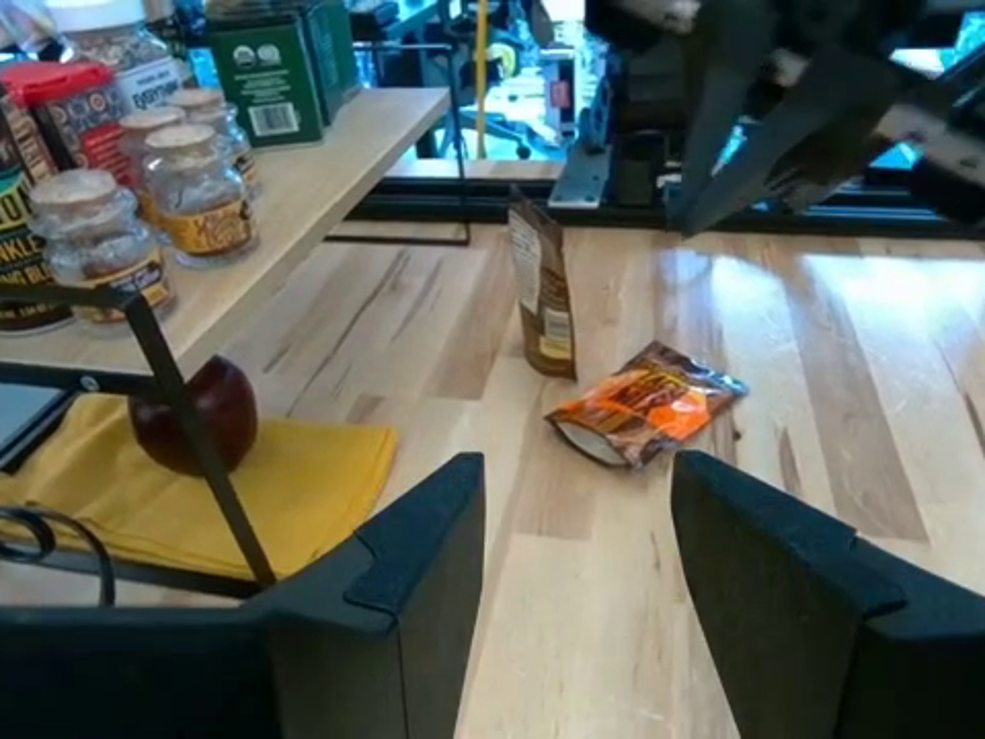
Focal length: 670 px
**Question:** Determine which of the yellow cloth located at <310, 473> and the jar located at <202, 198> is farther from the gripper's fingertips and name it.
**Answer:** the yellow cloth

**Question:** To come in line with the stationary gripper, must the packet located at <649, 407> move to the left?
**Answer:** yes

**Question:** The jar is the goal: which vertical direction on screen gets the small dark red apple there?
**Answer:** up

